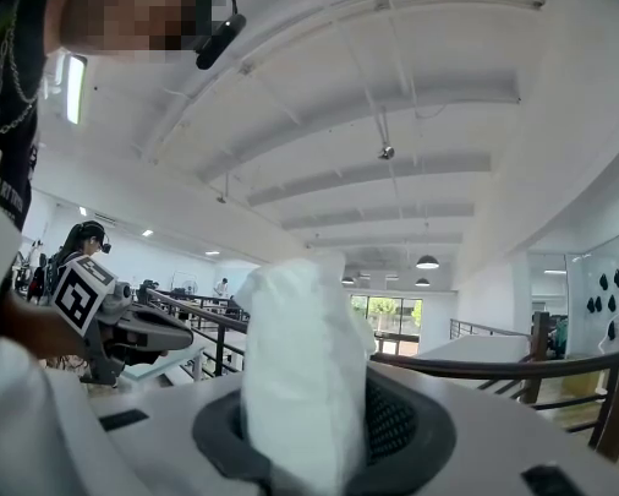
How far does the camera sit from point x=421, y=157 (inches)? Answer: Around 105.1 inches.
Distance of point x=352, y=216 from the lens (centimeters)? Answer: Around 489.0 centimeters.
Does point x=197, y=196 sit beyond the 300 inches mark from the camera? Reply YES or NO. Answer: NO.
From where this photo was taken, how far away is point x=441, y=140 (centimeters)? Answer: Around 223.2 centimeters.
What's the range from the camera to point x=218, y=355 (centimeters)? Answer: Around 137.1 centimeters.
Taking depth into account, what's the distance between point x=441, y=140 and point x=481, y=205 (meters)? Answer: Around 1.853 meters.
